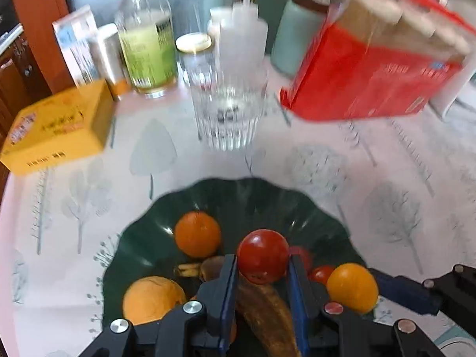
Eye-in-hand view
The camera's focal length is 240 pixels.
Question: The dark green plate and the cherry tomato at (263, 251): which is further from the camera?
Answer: The dark green plate

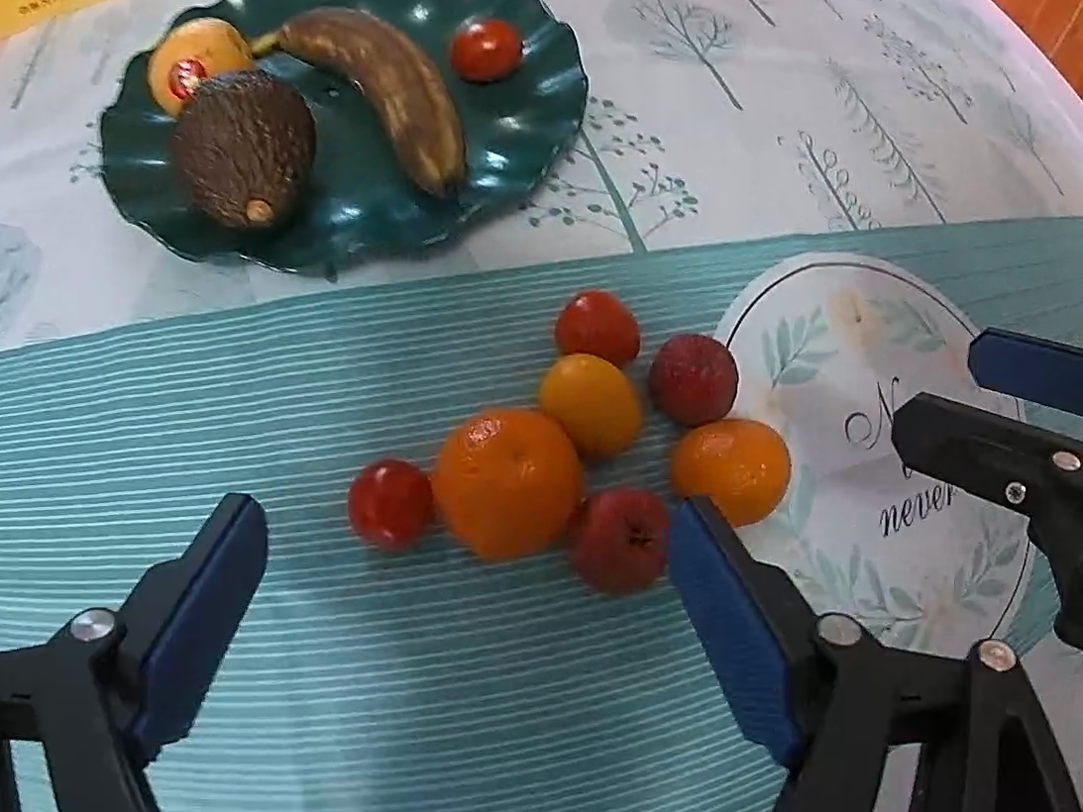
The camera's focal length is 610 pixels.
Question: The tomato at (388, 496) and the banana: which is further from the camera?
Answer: The banana

